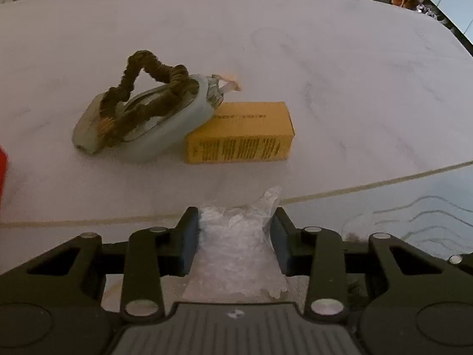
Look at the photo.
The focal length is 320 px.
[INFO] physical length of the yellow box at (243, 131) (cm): 7
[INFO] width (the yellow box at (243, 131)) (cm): 4
